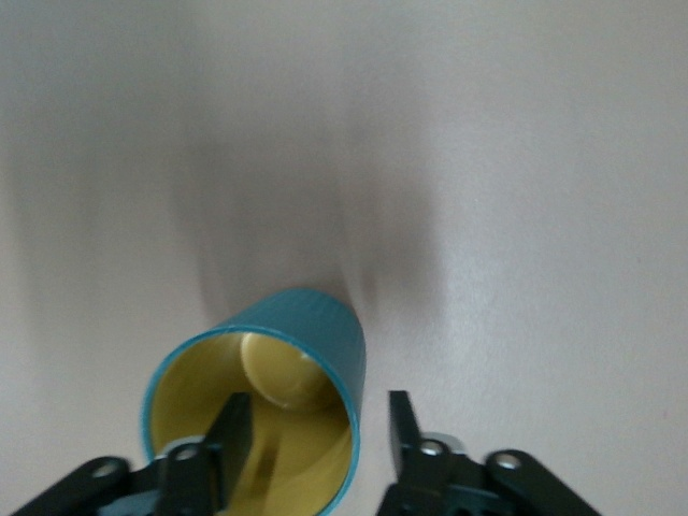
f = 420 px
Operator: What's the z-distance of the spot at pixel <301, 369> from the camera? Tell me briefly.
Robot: Approximately 0.223 m.
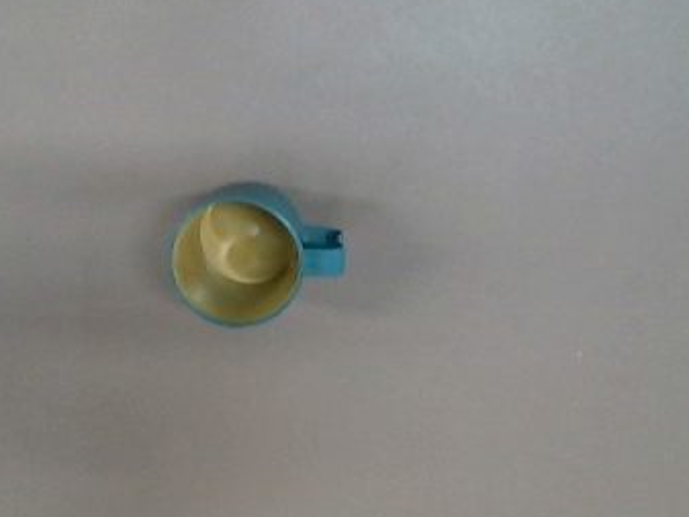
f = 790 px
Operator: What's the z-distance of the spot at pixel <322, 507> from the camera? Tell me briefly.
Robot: Approximately 0.618 m.
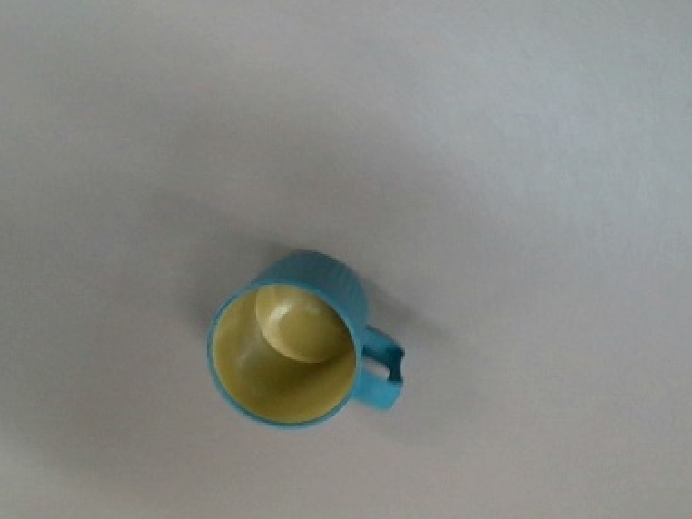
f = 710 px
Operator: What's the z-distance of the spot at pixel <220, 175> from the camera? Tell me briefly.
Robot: Approximately 0.444 m.
